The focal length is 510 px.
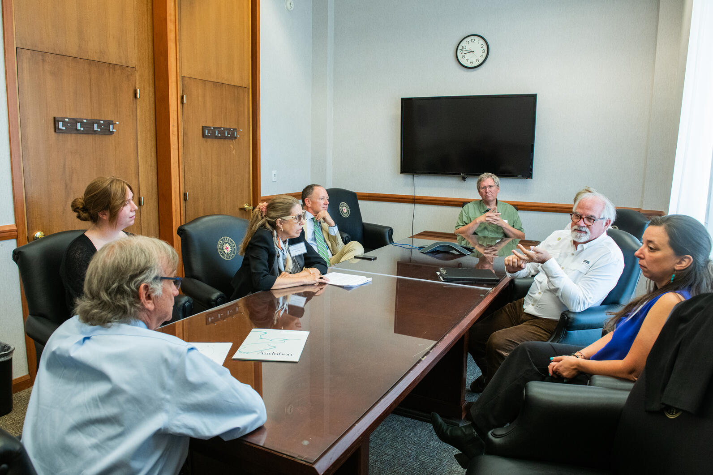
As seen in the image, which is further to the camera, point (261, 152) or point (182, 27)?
point (261, 152)

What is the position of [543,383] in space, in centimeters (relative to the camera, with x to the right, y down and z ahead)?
(58, 45, 157)

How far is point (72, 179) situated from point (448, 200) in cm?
331

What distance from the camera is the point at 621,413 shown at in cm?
144

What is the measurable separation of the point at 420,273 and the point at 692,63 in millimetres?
2325

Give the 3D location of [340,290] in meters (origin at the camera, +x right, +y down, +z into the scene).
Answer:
(-0.08, 0.25, 2.41)

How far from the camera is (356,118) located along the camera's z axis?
5.45m

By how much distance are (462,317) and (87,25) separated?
281cm

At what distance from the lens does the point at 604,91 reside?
4391 millimetres

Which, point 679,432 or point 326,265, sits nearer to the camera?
point 679,432

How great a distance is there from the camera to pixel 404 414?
259cm

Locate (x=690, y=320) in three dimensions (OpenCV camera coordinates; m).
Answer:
(0.81, 0.20, 1.23)

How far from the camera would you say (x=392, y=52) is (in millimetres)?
5184

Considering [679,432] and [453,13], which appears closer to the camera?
[679,432]

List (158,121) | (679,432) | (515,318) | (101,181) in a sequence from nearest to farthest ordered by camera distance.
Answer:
(679,432)
(101,181)
(515,318)
(158,121)

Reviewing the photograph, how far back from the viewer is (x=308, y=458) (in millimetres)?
1059

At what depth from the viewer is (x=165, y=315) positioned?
1.28 meters

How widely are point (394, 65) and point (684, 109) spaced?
269 cm

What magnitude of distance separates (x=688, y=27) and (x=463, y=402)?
2.99 meters

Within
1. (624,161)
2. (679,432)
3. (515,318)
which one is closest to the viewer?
(679,432)

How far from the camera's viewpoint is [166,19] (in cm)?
348

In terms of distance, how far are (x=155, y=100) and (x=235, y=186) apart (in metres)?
1.01

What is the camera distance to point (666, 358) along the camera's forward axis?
1242 millimetres
